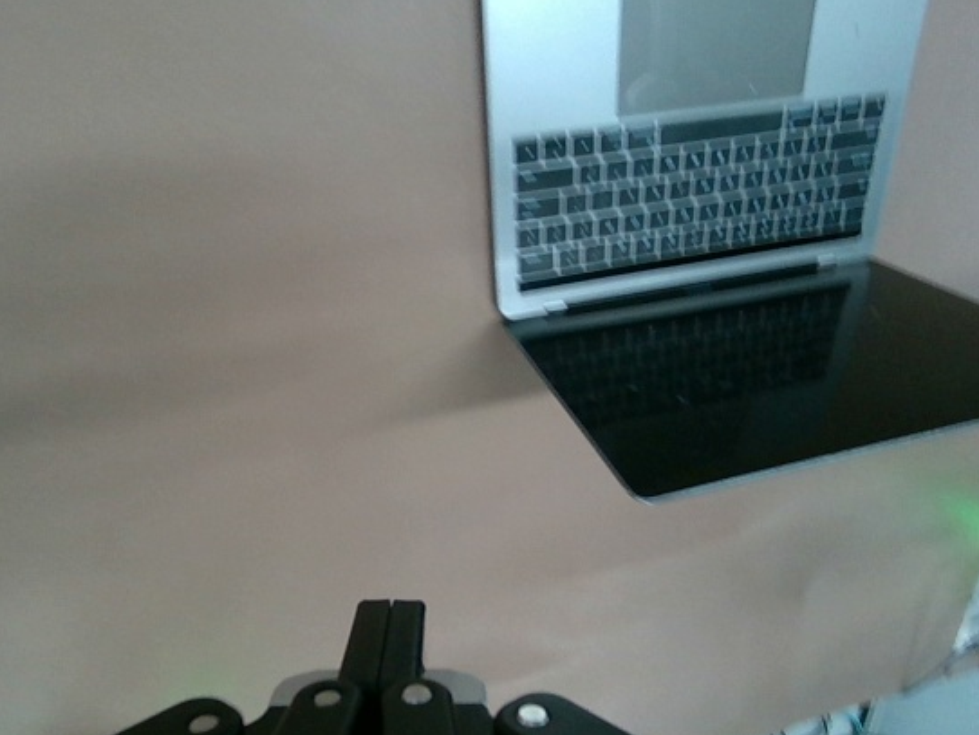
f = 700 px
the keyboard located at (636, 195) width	10 centimeters
